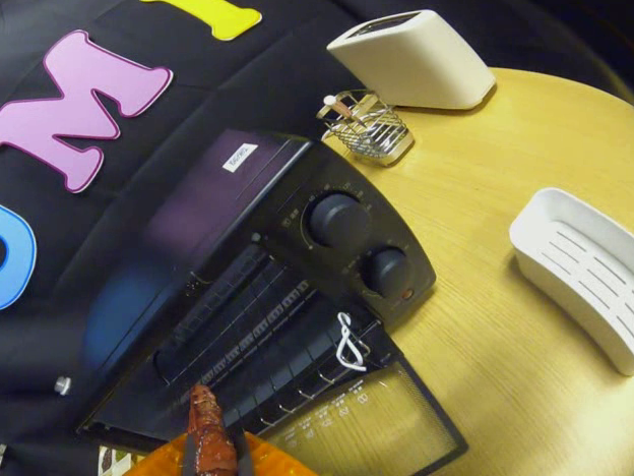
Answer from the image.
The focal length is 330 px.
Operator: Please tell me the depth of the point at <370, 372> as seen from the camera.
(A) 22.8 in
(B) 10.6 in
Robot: (B)
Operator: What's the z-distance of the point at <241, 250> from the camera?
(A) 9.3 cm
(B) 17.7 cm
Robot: (B)
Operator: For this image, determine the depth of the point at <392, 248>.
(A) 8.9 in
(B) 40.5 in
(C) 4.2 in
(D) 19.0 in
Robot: (A)
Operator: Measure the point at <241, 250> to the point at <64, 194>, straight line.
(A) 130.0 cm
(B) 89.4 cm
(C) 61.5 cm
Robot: (C)
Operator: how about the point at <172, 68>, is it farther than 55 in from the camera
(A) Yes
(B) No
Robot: (B)
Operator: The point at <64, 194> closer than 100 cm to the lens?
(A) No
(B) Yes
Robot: (B)
